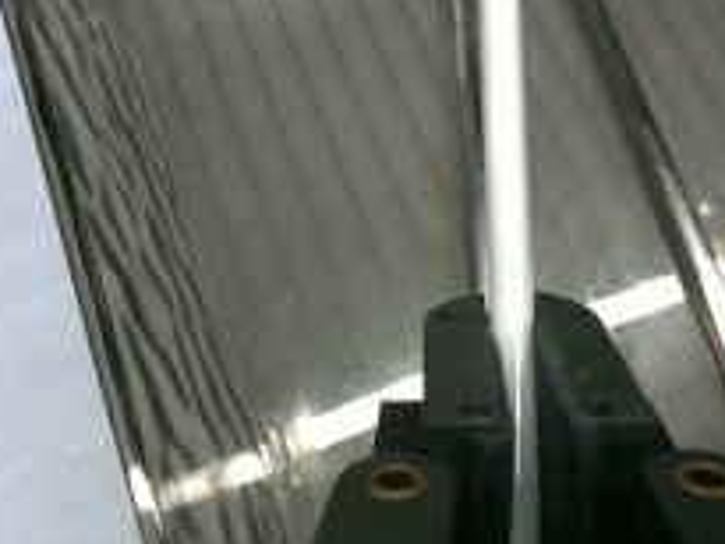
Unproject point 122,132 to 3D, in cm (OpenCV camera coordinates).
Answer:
(-4.6, -2.7, 15.6)

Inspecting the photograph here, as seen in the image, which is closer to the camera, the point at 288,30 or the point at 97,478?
the point at 97,478

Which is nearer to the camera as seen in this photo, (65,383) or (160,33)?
(65,383)

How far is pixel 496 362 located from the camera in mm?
90

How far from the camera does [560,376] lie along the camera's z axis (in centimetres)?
8.3

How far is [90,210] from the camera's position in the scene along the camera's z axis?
0.115 metres

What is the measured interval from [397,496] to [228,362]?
10.7 cm

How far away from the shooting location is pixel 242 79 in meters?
0.201

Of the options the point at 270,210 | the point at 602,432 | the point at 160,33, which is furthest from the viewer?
the point at 160,33

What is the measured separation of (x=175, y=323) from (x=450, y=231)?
70 millimetres

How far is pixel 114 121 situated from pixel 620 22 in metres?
0.125

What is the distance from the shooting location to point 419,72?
0.642 ft

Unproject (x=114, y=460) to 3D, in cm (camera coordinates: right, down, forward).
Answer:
(-5.3, 4.1, 17.1)

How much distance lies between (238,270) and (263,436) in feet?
0.129

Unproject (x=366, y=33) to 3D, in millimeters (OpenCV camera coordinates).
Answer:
(1, -61, 202)

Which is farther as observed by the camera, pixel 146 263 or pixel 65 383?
pixel 65 383

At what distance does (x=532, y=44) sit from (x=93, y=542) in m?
0.155

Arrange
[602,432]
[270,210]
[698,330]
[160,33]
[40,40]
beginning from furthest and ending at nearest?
[160,33], [270,210], [698,330], [40,40], [602,432]

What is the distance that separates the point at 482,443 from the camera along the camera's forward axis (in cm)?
7.6

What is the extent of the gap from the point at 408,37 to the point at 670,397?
0.111m

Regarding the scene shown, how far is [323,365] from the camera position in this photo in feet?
0.560

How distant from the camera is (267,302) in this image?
178 mm

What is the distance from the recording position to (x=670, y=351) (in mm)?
163
